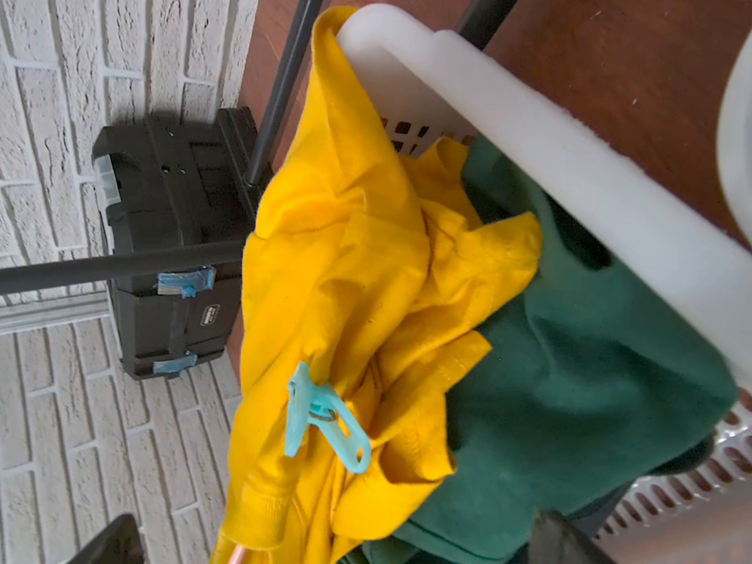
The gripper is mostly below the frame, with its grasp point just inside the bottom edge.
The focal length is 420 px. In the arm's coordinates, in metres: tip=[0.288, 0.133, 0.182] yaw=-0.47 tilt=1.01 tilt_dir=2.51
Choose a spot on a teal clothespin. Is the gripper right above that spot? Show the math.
Teal clothespin: pixel (317, 407)
Spot straight below the gripper: (604, 395)
Gap right in the image: about -0.059 m
Gap up in the image: about -0.009 m
Image right, in the arm's axes = (cos(yaw), sin(yaw)) = (cos(-0.47), sin(-0.47)) = (0.892, -0.453)
Image up, in the arm's axes = (-sin(yaw), cos(yaw)) = (0.453, 0.892)
Move = gap right * image right + gap up * image up = -0.059 * (0.892, -0.453) + (-0.009) * (0.453, 0.892) = (-0.057, 0.019) m
Target = tip + move = (0.288, 0.133) + (-0.057, 0.019) = (0.231, 0.152) m
Distance to move = sqrt((-0.057)^2 + 0.019^2) = 0.060 m
Lined up (within 0.02 m)? 0.060 >= 0.02, so no
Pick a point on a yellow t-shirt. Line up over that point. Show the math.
Yellow t-shirt: pixel (380, 269)
Spot straight below the gripper: (604, 395)
Gap right in the image: about -0.060 m
Gap up in the image: about 0.037 m
Image right, in the arm's axes = (cos(yaw), sin(yaw)) = (cos(-0.47), sin(-0.47)) = (0.892, -0.453)
Image up, in the arm's axes = (-sin(yaw), cos(yaw)) = (0.453, 0.892)
Move = gap right * image right + gap up * image up = -0.060 * (0.892, -0.453) + 0.037 * (0.453, 0.892) = (-0.037, 0.060) m
Target = tip + move = (0.288, 0.133) + (-0.037, 0.060) = (0.251, 0.193) m
Distance to move = sqrt((-0.037)^2 + 0.060^2) = 0.070 m
Lined up to begin with (within 0.02 m)? 0.070 >= 0.02, so no
